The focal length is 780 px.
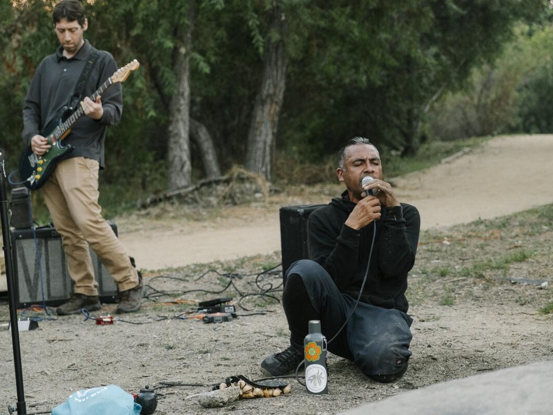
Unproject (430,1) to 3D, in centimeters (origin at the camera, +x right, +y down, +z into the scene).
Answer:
(394, -525, 1988)

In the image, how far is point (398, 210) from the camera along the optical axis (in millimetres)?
4177

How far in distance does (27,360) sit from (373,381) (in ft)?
7.60

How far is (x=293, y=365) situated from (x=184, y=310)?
244 cm

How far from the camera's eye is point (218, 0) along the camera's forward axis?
12770 millimetres

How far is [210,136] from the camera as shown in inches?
752

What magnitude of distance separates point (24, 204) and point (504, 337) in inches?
168

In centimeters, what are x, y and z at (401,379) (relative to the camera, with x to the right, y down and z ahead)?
(66, 91, 412)

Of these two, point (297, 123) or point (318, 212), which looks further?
point (297, 123)

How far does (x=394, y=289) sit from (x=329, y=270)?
1.37 ft

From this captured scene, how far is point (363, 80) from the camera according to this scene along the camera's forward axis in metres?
17.7

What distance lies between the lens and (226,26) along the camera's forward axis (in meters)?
17.1

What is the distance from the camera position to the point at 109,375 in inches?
179

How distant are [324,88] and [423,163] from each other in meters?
3.80

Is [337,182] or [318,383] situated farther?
[337,182]

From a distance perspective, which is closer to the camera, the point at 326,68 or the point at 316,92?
the point at 326,68

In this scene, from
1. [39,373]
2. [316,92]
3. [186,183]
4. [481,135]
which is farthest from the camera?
[481,135]

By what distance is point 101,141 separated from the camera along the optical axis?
6513 millimetres

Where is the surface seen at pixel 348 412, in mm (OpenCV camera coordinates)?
(130, 373, 1419)

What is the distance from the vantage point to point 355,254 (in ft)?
13.5

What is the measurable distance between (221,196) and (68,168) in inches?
326

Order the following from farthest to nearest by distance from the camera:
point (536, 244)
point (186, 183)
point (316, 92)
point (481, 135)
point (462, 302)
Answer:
point (481, 135) > point (316, 92) > point (186, 183) > point (536, 244) > point (462, 302)

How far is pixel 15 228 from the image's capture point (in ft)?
22.8
